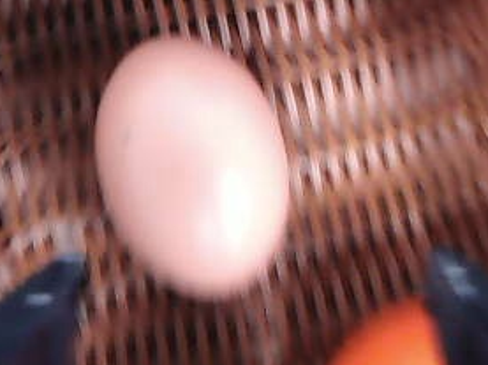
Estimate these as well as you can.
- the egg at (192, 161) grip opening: 4.4 centimetres
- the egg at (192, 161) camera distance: 17.5 centimetres
